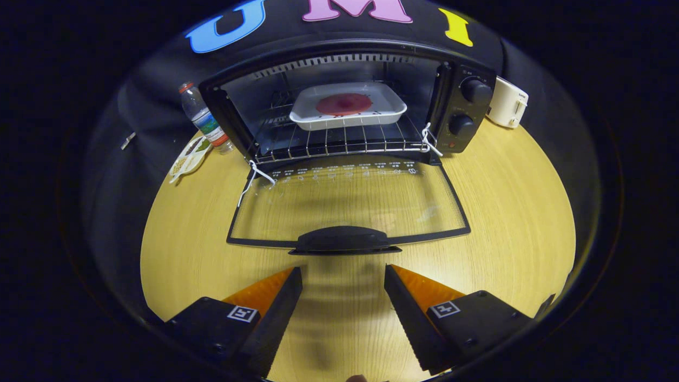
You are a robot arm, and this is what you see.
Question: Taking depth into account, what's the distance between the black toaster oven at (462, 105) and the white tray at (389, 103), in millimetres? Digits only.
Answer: 100

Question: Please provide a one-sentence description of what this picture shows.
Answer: A wide-angle view from above a two-jawed gripper shows an open black toaster oven on a light wooden table, with a white dish holding a reddish round item inside it.

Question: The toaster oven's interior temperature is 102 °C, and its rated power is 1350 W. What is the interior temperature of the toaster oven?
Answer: The interior temperature of the toaster oven is 102 °C.

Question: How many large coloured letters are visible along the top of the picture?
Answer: Four letters or fewer: three.

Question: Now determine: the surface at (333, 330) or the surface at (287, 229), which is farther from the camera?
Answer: surface at (287, 229)

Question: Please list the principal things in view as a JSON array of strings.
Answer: ["black toaster oven", "white dish", "reddish round item", "wire rack", "plastic bottle", "white object beside the oven", "wooden table", "coloured letters", "gripper jaws"]

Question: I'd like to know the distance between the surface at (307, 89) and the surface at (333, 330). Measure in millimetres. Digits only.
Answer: 384

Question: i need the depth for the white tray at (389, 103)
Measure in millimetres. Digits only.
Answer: 208

